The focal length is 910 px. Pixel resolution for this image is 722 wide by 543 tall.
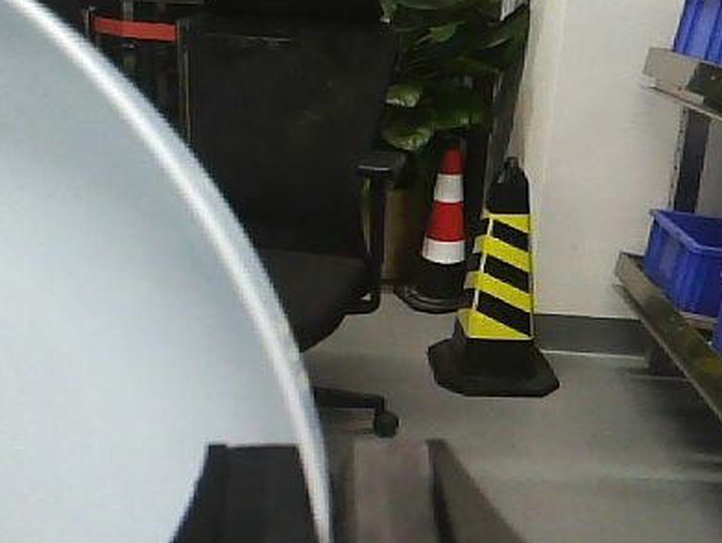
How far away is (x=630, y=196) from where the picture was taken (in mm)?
2640

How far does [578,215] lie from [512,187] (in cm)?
21.4

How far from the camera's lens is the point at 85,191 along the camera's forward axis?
13.4cm

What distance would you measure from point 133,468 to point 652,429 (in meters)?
2.413

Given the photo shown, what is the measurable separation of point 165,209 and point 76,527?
0.053 m

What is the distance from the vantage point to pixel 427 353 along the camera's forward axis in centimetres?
270.3

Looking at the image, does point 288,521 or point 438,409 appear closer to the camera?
point 288,521

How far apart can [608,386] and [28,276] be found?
2607 mm

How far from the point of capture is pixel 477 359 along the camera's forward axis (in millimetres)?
2572

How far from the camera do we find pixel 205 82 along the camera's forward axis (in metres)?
2.045

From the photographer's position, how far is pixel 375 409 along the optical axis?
2.294 metres

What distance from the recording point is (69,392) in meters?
0.140

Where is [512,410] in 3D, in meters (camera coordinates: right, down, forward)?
(0.396, 0.366, 2.426)

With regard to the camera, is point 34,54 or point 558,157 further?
point 558,157

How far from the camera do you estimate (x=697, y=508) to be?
2.070 meters

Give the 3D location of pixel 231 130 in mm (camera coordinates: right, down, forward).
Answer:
(-296, -323, 2065)

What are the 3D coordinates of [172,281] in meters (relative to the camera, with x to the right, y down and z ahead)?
(-0.027, 0.001, 0.132)

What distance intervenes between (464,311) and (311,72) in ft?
3.108

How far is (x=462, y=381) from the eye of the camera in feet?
8.289

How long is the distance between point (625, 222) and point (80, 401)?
104.35 inches

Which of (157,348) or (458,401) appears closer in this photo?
(157,348)

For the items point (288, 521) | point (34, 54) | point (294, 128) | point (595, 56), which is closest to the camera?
point (288, 521)

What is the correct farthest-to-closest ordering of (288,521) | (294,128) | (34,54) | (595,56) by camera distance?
(595,56) > (294,128) > (34,54) > (288,521)
